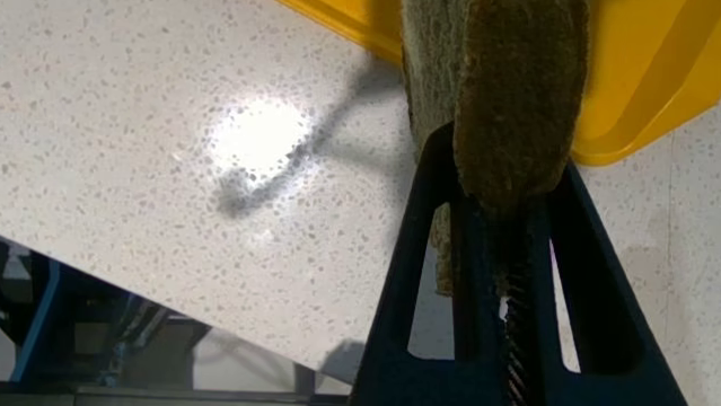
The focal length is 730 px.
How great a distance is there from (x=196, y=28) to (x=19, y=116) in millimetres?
112

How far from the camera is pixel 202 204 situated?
17.28 inches

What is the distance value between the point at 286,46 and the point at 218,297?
0.513ft

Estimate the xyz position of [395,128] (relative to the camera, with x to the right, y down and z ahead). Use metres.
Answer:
(0.021, -0.045, 0.431)

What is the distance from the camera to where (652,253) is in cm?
45.2

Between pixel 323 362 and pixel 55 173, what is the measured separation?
0.635 ft

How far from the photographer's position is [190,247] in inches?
17.52

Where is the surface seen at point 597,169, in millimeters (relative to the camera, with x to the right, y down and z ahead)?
(147, -21, 440)

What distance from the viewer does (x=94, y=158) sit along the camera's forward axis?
43.1cm

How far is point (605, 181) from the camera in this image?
1.446 feet

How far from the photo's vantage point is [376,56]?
0.422 m

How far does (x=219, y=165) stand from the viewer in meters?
0.434

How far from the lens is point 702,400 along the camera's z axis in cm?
47.5

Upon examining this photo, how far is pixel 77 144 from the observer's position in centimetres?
42.9

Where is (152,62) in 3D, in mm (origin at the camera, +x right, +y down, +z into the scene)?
(-117, -80, 419)
